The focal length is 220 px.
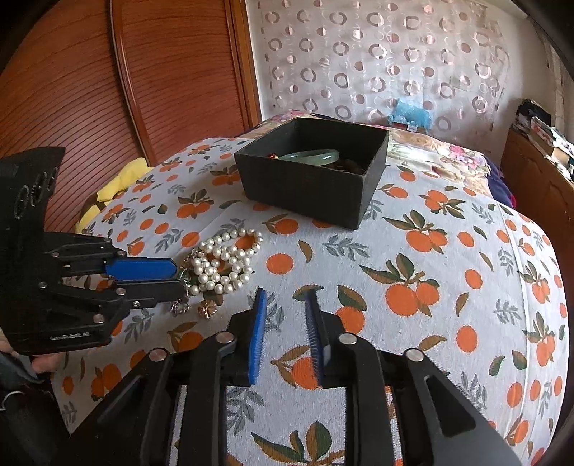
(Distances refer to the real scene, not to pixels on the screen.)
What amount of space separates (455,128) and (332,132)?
1.916 m

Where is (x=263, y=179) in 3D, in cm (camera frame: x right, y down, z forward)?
(-2.1, -6.0, 20.4)

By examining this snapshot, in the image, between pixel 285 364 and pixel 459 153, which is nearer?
pixel 285 364

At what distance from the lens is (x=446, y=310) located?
126 millimetres

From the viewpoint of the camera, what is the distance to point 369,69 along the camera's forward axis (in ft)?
4.433

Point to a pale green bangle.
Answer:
[310, 157]

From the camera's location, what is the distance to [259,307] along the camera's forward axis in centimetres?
10.2

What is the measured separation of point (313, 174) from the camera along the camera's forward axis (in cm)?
17.0

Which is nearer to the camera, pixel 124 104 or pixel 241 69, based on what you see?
pixel 124 104

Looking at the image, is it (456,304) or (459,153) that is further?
(459,153)

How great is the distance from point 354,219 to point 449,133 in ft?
6.590

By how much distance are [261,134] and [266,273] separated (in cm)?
108.3

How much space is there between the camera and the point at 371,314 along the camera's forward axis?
0.448 feet

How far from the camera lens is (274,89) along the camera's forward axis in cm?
186.3

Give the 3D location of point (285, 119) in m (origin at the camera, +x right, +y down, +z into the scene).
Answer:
(-0.004, -0.767, 1.243)

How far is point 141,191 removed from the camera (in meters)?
0.309

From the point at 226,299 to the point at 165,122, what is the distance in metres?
0.978

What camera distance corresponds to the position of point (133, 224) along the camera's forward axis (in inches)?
9.62
